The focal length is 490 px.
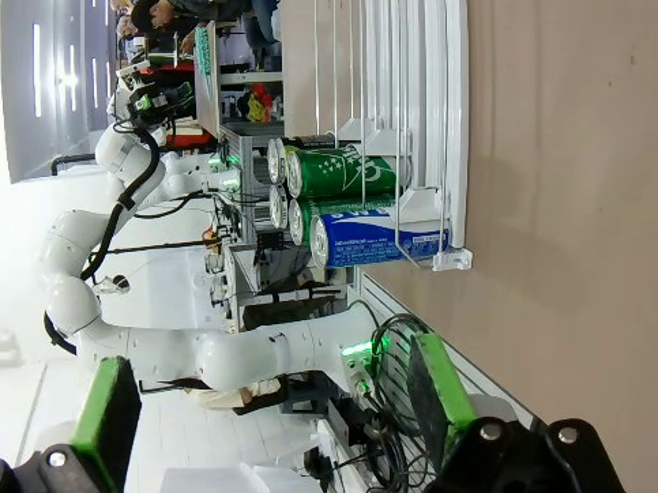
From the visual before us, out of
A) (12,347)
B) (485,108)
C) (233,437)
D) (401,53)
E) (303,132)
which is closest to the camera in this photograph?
(485,108)

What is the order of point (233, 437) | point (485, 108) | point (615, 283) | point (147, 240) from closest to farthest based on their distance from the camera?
point (615, 283) < point (485, 108) < point (233, 437) < point (147, 240)

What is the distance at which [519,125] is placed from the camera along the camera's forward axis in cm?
38.2

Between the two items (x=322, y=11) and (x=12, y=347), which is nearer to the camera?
(x=322, y=11)

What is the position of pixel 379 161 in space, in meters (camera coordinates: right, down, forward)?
(0.056, -0.093, 0.536)

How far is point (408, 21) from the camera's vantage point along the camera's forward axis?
1.679ft

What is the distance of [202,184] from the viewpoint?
2917 millimetres

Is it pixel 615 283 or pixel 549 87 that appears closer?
pixel 615 283

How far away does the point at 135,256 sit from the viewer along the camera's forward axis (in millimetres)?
3913

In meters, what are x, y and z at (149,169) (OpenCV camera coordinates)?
(-0.416, -0.178, 1.080)

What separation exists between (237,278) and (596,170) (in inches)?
110.22

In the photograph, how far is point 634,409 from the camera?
0.949 feet

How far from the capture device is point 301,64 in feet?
3.01

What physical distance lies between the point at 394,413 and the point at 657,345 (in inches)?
30.51

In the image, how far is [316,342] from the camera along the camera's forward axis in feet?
3.43

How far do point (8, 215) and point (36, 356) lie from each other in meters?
1.47

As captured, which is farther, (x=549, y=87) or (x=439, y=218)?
(x=439, y=218)

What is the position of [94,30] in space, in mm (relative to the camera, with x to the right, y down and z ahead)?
(-3547, -3299, 6420)

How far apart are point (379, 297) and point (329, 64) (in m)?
0.50

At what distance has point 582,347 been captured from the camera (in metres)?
0.34

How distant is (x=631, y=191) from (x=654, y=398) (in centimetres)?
14.0

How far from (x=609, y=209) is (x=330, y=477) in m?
1.17

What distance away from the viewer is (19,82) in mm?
4059
